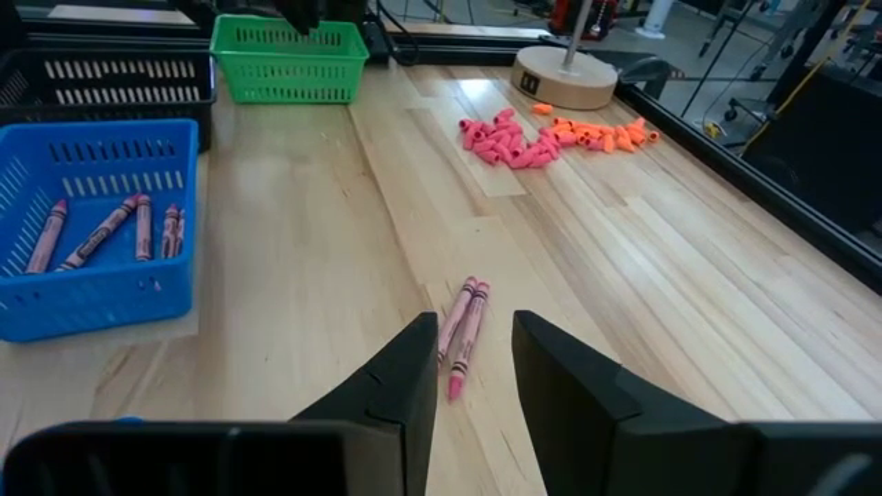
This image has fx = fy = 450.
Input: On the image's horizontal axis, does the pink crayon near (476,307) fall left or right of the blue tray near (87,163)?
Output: Right
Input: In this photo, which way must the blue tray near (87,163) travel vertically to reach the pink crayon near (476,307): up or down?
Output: Down
